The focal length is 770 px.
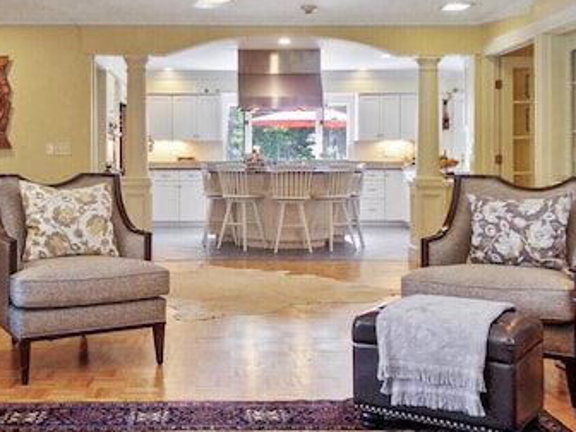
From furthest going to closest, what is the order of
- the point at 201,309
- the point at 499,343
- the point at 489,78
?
the point at 489,78
the point at 201,309
the point at 499,343

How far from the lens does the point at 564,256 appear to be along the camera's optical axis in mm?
3703

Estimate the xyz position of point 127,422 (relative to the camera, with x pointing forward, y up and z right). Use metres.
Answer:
(2.95, -0.78, -0.61)

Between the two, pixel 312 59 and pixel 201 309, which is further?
pixel 312 59

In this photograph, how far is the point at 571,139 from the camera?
19.3ft

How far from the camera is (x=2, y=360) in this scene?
3.83m

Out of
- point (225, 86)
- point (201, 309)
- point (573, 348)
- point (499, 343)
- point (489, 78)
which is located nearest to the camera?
point (499, 343)

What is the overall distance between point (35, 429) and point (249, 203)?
18.1 feet

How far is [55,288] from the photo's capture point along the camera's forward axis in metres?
3.44

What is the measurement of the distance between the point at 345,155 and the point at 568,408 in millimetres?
8730

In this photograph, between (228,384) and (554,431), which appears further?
(228,384)

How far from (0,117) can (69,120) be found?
64 cm

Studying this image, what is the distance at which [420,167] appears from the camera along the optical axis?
303 inches

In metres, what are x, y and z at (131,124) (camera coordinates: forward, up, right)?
(7.58, 0.92, -1.57)

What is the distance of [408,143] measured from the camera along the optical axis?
11.7 metres

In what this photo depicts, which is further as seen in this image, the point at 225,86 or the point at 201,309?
the point at 225,86

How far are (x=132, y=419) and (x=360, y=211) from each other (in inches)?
328

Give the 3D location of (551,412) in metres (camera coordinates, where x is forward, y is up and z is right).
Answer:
(3.20, -0.78, 1.05)

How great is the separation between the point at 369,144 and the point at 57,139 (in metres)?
5.65

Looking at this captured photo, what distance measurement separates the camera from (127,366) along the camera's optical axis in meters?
3.76

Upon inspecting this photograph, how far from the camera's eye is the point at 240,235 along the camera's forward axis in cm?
841

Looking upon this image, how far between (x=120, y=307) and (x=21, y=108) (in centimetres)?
428

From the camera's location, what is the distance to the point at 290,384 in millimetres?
3491
